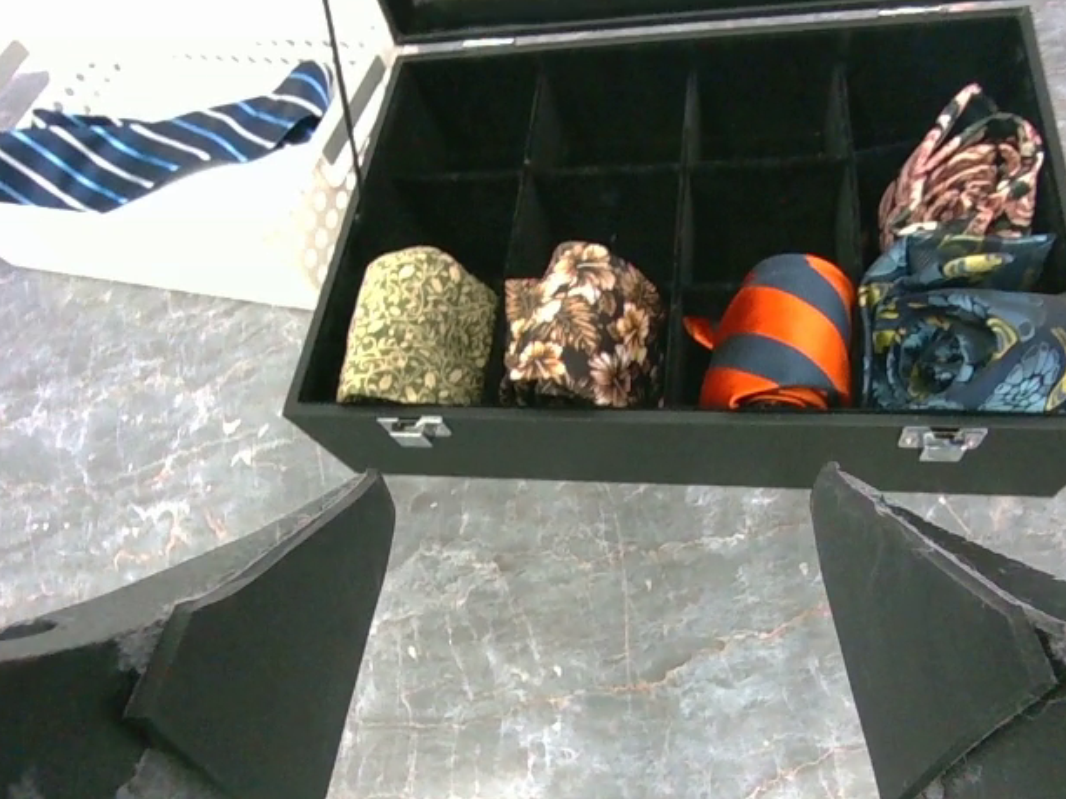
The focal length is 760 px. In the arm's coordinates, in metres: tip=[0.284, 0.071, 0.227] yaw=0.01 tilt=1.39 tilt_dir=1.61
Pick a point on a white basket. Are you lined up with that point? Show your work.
White basket: at (229, 235)
Spot straight below the gripper: (687, 668)
Offset right in the picture ~ -0.223 m
Offset up in the picture ~ 0.208 m
Picture right, in the arm's axes = (cos(yaw), sin(yaw)) = (cos(0.01), sin(0.01)) = (1.000, 0.010)
Picture up, in the arm's axes = (-sin(yaw), cos(yaw)) = (-0.010, 1.000)
Move = offset right * picture right + offset up * picture up = -0.223 * (1.000, 0.010) + 0.208 * (-0.010, 1.000) = (-0.225, 0.206) m
New position = tip + move = (0.284, 0.071) + (-0.225, 0.206) = (0.059, 0.277) m
Length of the move = sqrt((-0.225)**2 + 0.206**2) = 0.305 m
Lined up (within 0.02 m)? 0.305 >= 0.02, so no
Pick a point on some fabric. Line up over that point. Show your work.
Fabric: at (418, 342)
Spot straight below the gripper: (687, 668)
Offset right in the picture ~ -0.107 m
Offset up in the picture ~ 0.129 m
Picture right, in the arm's axes = (cos(yaw), sin(yaw)) = (cos(0.01), sin(0.01)) = (1.000, 0.010)
Picture up, in the arm's axes = (-sin(yaw), cos(yaw)) = (-0.010, 1.000)
Move = offset right * picture right + offset up * picture up = -0.107 * (1.000, 0.010) + 0.129 * (-0.010, 1.000) = (-0.108, 0.128) m
New position = tip + move = (0.284, 0.071) + (-0.108, 0.128) = (0.176, 0.199) m
Length of the move = sqrt((-0.108)**2 + 0.128**2) = 0.167 m
Lined up already (within 0.02 m)? 0.167 >= 0.02, so no
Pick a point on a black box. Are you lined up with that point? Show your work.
Black box: at (629, 136)
Spot straight below the gripper: (687, 668)
Offset right in the picture ~ -0.019 m
Offset up in the picture ~ 0.316 m
Picture right, in the arm's axes = (cos(yaw), sin(yaw)) = (cos(0.01), sin(0.01)) = (1.000, 0.010)
Picture up, in the arm's axes = (-sin(yaw), cos(yaw)) = (-0.010, 1.000)
Move = offset right * picture right + offset up * picture up = -0.019 * (1.000, 0.010) + 0.316 * (-0.010, 1.000) = (-0.022, 0.316) m
New position = tip + move = (0.284, 0.071) + (-0.022, 0.316) = (0.262, 0.387) m
Length of the move = sqrt((-0.022)**2 + 0.316**2) = 0.317 m
Lined up (within 0.02 m)? 0.317 >= 0.02, so no
